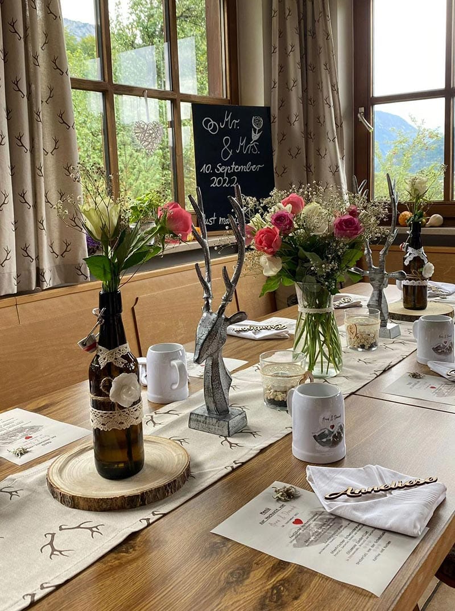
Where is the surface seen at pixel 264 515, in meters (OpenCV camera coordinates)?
(0.05, 0.31, 0.90)

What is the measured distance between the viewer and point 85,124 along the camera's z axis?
2908 mm

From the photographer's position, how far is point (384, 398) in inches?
54.1

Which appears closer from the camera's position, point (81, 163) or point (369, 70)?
point (81, 163)

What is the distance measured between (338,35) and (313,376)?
10.2ft

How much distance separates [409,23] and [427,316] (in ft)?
9.55

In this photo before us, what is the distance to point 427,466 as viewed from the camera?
1027mm

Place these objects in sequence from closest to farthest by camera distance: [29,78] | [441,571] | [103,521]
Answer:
1. [103,521]
2. [441,571]
3. [29,78]

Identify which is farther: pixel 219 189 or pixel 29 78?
pixel 219 189

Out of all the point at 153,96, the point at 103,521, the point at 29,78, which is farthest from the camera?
the point at 153,96

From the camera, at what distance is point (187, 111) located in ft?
11.2

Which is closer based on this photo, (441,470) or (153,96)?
(441,470)

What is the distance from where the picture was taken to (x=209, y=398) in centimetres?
122

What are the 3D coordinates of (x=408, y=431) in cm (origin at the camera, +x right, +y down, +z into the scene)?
(35, 24, 118)

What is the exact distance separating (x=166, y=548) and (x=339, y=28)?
3814mm

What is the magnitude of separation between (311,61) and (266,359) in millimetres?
2839

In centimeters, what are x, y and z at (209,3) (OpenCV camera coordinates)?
(-10, -175, 354)

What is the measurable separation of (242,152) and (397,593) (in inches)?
120

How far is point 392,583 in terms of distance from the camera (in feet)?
2.41

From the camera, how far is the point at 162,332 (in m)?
2.80

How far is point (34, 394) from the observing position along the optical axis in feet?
7.59

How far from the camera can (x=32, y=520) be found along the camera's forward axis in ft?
2.94

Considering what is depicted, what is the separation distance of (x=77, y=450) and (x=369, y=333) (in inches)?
37.6
